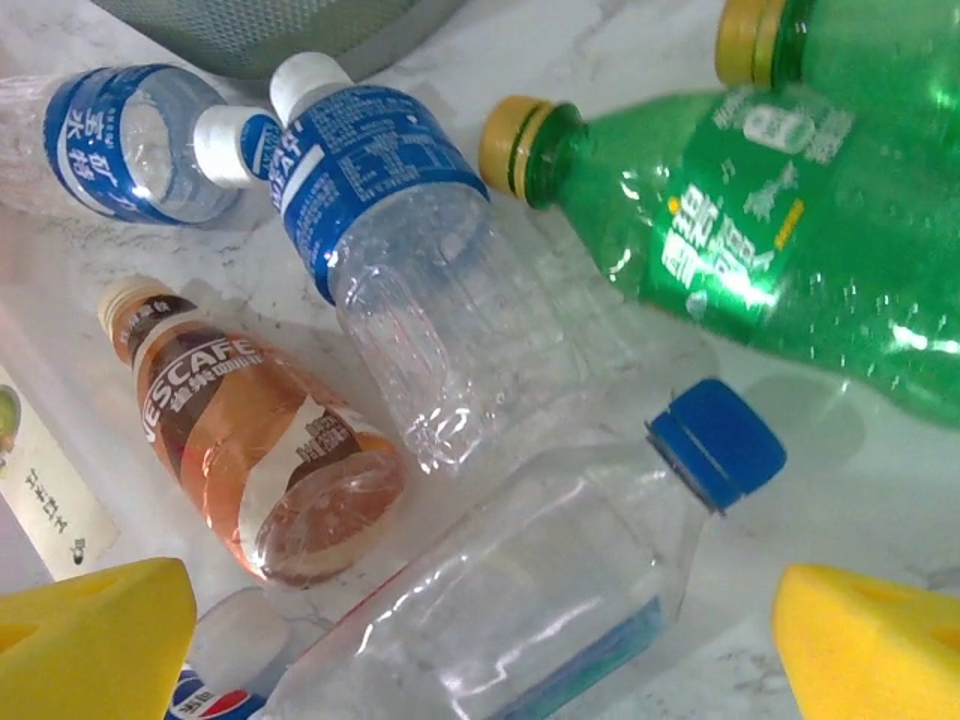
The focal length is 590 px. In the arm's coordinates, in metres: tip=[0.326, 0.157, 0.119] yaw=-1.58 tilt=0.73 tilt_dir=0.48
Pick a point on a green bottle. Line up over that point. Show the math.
Green bottle: at (747, 210)
Where the gripper would land: (583, 552)
Error right in the picture ≈ 0.044 m
Error up in the picture ≈ 0.075 m
Picture right, in the arm's axes = (cos(yaw), sin(yaw)) = (cos(-1.58), sin(-1.58)) = (-0.009, -1.000)
Picture up, in the arm's axes = (-sin(yaw), cos(yaw)) = (1.000, -0.009)
Move = error right × picture right + error up × picture up = 0.044 × (-0.009, -1.000) + 0.075 × (1.000, -0.009) = (0.075, -0.045) m
Goal = tip + move = (0.326, 0.157) + (0.075, -0.045) = (0.401, 0.112) m
Length of the move = √(0.075² + (-0.045)²) = 0.087 m
Lined up to begin with (within 0.02 m)? 0.087 ≥ 0.02, so no
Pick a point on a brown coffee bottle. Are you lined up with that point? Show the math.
Brown coffee bottle: at (294, 480)
Where the gripper would land: (583, 552)
Error right in the picture ≈ -0.075 m
Error up in the picture ≈ 0.017 m
Picture right, in the arm's axes = (cos(yaw), sin(yaw)) = (cos(-1.58), sin(-1.58)) = (-0.009, -1.000)
Picture up, in the arm's axes = (-sin(yaw), cos(yaw)) = (1.000, -0.009)
Move = error right × picture right + error up × picture up = -0.075 × (-0.009, -1.000) + 0.017 × (1.000, -0.009) = (0.018, 0.075) m
Goal = tip + move = (0.326, 0.157) + (0.018, 0.075) = (0.344, 0.232) m
Length of the move = √(0.018² + 0.075²) = 0.077 m
Lined up (within 0.02 m)? 0.077 ≥ 0.02, so no
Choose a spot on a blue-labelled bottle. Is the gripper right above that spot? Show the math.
Blue-labelled bottle: at (98, 141)
Where the gripper would land: (583, 552)
Error right in the picture ≈ -0.173 m
Error up in the picture ≈ 0.141 m
Picture right, in the arm's axes = (cos(yaw), sin(yaw)) = (cos(-1.58), sin(-1.58)) = (-0.009, -1.000)
Picture up, in the arm's axes = (-sin(yaw), cos(yaw)) = (1.000, -0.009)
Move = error right × picture right + error up × picture up = -0.173 × (-0.009, -1.000) + 0.141 × (1.000, -0.009) = (0.143, 0.172) m
Goal = tip + move = (0.326, 0.157) + (0.143, 0.172) = (0.469, 0.329) m
Length of the move = √(0.143² + 0.172²) = 0.224 m
Lined up (within 0.02 m)? 0.224 ≥ 0.02, so no
